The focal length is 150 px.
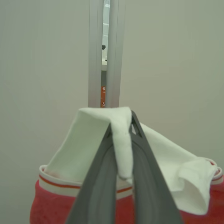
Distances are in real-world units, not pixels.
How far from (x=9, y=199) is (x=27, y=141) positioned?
158 millimetres

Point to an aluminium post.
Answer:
(114, 54)

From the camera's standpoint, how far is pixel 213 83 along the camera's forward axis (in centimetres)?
47.5

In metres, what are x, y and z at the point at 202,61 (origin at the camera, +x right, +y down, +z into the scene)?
(0.279, -0.156, 0.443)

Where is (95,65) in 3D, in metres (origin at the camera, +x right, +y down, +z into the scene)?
(-0.041, -0.112, 0.364)

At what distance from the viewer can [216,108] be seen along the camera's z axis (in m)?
0.503

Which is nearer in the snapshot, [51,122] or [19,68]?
[19,68]

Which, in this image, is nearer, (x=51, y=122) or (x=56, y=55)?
(x=56, y=55)

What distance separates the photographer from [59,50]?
0.335 meters

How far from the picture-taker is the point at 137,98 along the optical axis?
1.360 ft

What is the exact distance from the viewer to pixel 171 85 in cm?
43.2

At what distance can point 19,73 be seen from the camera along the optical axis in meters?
0.324

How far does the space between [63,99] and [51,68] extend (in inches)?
2.90

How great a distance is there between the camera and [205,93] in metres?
0.474

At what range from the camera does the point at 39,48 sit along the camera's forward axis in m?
0.324

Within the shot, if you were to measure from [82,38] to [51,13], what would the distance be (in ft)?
0.256

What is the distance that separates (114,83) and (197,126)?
32.7cm

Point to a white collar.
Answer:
(88, 140)

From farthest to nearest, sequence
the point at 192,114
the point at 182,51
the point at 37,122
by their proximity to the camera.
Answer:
1. the point at 192,114
2. the point at 182,51
3. the point at 37,122
